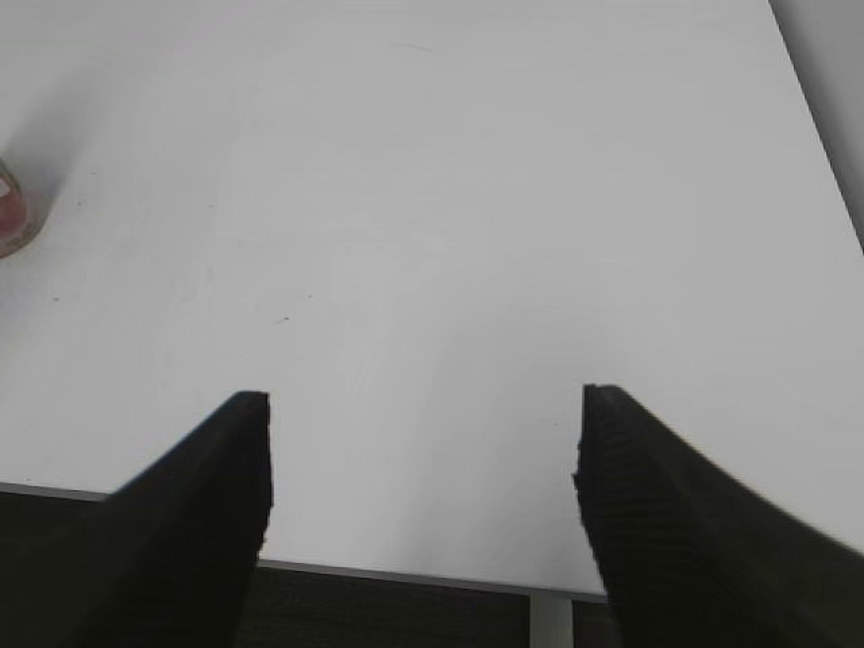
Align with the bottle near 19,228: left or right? Left!
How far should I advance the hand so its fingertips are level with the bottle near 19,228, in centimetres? About 28.8cm, forward only.
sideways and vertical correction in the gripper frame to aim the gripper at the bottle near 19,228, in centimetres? Move the gripper 24.0cm left and 5.4cm down.
